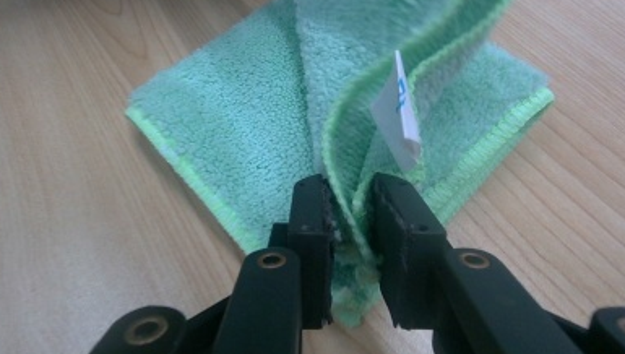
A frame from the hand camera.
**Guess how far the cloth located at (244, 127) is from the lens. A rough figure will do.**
Estimated at 13 centimeters.

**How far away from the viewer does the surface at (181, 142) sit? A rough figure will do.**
14 centimeters from the camera.

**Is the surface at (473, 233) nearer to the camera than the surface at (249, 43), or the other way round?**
The surface at (473, 233) is nearer the lens.

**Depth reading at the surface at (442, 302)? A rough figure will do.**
Looks like 7 centimeters.

